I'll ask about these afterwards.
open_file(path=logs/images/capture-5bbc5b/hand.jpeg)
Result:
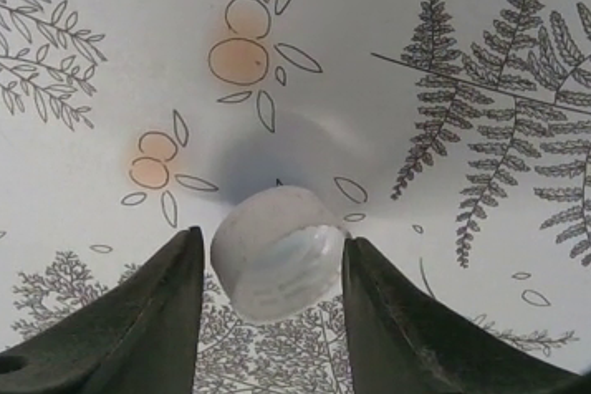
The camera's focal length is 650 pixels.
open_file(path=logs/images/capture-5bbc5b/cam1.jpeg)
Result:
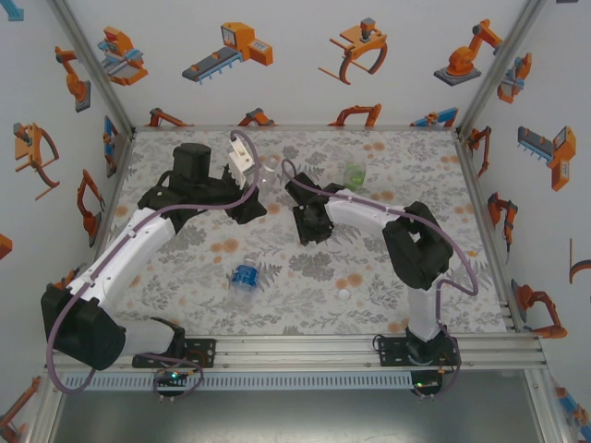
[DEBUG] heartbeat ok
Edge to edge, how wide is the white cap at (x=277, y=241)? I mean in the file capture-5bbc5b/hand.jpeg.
Roughly 31 mm.
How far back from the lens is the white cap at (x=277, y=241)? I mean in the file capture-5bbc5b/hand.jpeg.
Roughly 144 mm.
